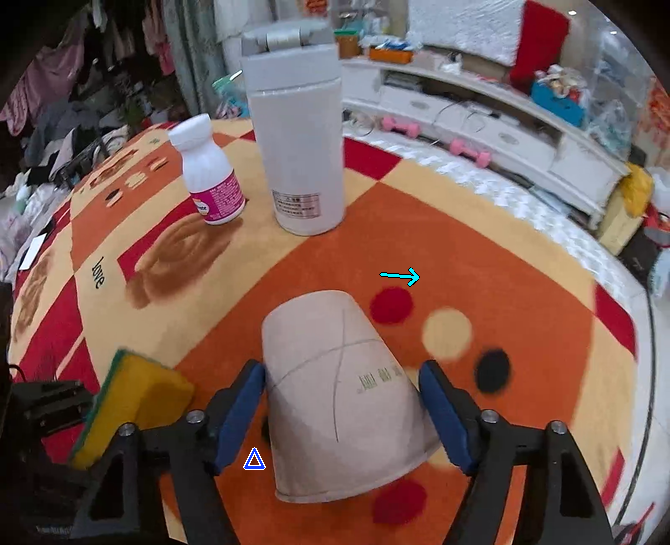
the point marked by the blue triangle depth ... 123 millimetres
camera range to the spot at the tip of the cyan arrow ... 182 millimetres
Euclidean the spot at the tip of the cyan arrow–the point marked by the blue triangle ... 162 millimetres
